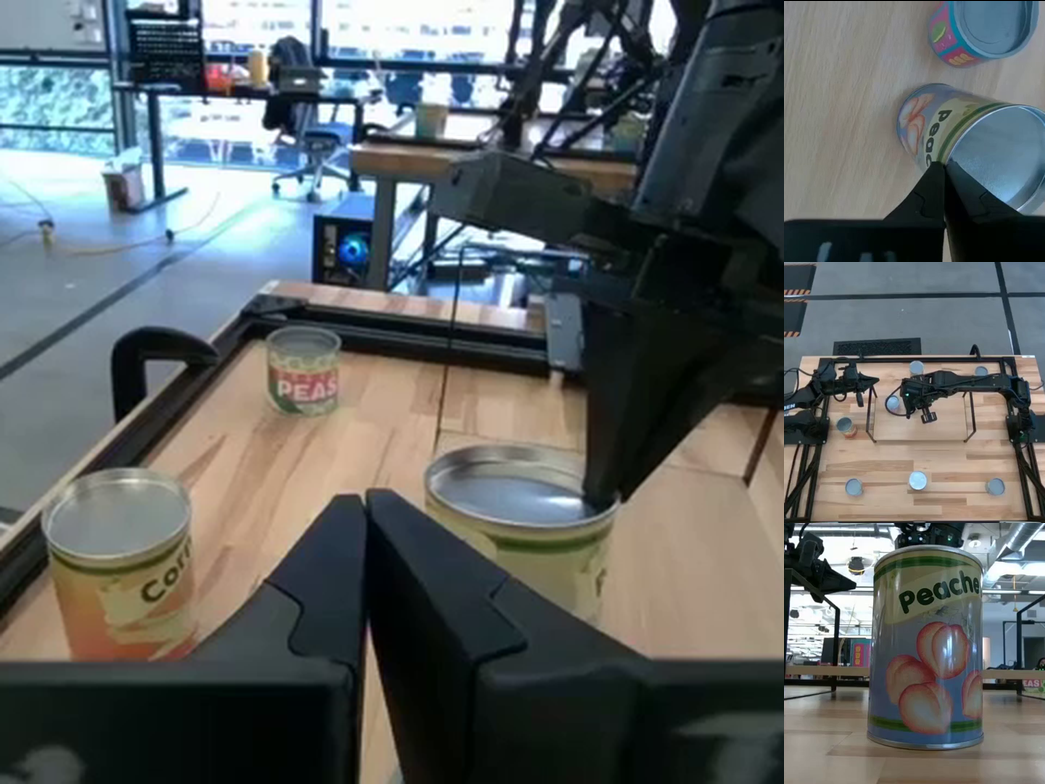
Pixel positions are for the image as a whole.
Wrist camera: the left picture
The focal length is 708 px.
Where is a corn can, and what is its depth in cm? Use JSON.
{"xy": [124, 560], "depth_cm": 31.2}
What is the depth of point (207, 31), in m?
4.013
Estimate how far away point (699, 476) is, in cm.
46.0
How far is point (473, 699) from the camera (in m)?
0.059
